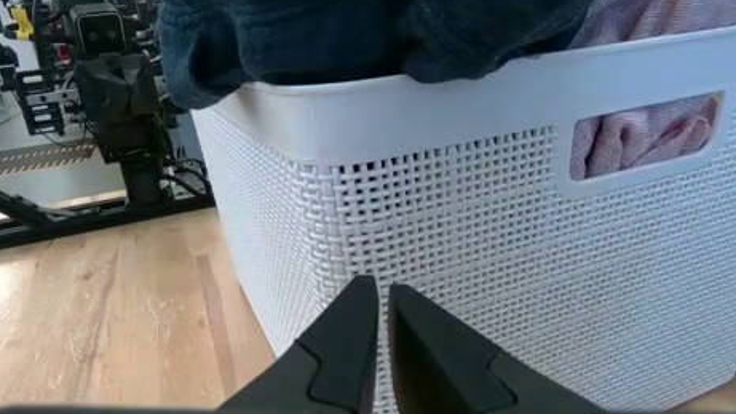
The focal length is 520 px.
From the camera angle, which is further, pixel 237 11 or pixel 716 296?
pixel 716 296

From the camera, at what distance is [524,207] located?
8.03 inches

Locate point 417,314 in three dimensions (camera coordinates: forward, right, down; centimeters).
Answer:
(8.9, 0.8, 1.8)

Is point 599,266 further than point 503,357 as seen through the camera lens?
Yes

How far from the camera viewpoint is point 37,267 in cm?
56.9

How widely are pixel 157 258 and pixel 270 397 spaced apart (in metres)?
0.563

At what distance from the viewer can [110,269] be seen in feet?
1.819

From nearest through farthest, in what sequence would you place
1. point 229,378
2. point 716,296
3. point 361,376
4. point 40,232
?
point 361,376, point 716,296, point 229,378, point 40,232

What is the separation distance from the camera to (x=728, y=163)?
24.6 centimetres

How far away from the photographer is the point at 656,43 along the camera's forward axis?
0.197 metres

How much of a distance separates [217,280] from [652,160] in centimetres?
40.2

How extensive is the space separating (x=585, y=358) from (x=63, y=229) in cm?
66.0

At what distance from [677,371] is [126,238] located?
0.585 m

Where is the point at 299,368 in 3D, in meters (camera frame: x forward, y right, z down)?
(0.067, -0.009, 0.021)

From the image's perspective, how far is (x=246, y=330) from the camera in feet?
1.383

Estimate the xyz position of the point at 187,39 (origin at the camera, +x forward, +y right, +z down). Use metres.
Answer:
(0.184, -0.066, -0.061)

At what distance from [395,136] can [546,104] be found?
2.32 inches

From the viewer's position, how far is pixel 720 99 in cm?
22.6

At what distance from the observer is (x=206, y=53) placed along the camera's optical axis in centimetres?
18.4

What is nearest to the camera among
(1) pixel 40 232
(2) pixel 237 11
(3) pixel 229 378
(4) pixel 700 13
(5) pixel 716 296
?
(2) pixel 237 11

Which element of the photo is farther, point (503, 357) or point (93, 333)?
point (93, 333)

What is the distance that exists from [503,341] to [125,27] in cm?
49.5

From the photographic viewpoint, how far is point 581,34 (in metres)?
0.206
